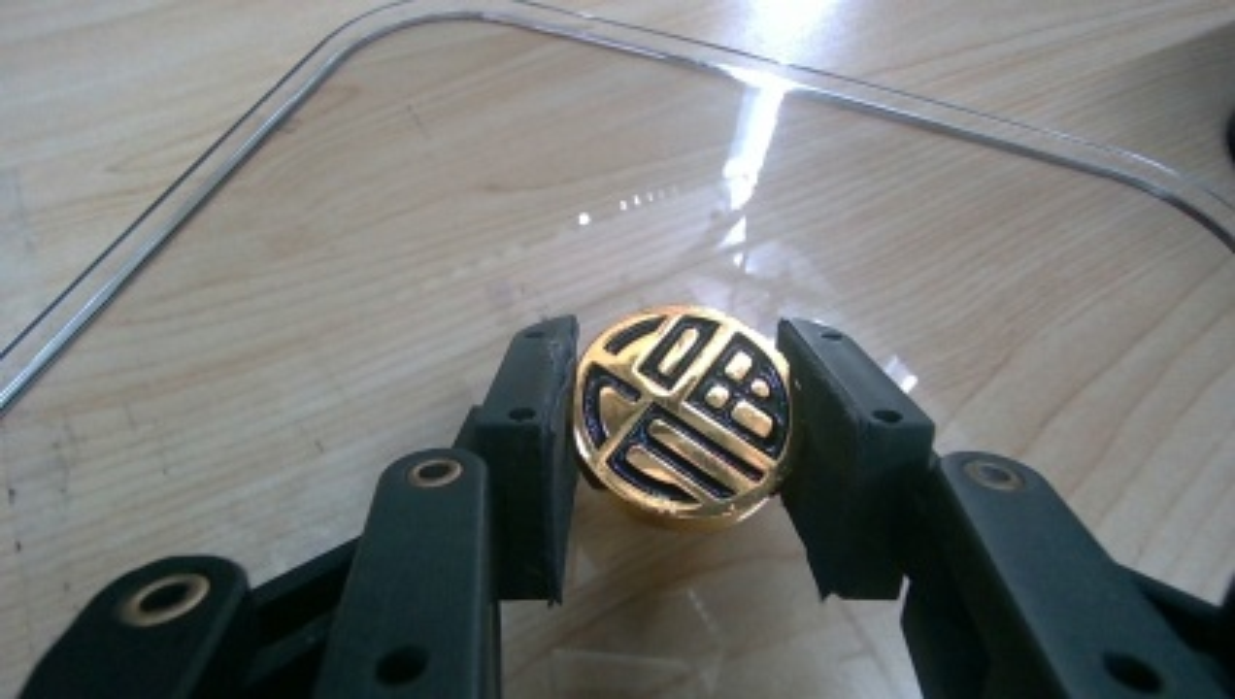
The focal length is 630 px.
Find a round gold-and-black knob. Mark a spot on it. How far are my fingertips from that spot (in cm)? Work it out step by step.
Where the fingertips would meet: pixel (671, 392), depth ≈ 11.4 cm
Round gold-and-black knob: pixel (685, 417), depth ≈ 8.5 cm
Ahead = object depth - fingertip depth = 8.5 - 11.4 = -2.9 cm
Right of the fingertips ≈ 0.0 cm
Down from the fingertips ≈ 0.2 cm
Distance = sqrt(ahead^2 + right^2 + down^2) = sqrt((-2.9)^2 + 0.0^2 + 0.2^2) = 2.9 cm
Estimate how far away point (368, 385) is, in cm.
12.4
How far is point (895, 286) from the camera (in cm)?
14.3
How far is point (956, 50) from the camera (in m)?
0.192
